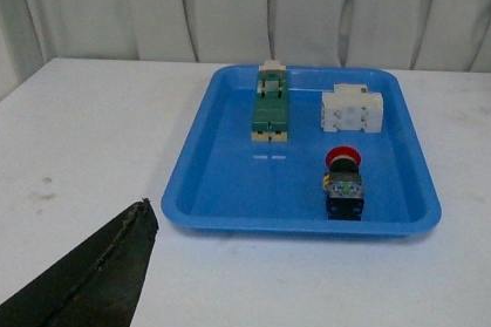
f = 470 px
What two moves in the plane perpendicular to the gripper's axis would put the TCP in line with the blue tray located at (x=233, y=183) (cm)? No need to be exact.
left: 7 and down: 25

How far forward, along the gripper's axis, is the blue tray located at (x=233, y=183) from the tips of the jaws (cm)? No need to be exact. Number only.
32

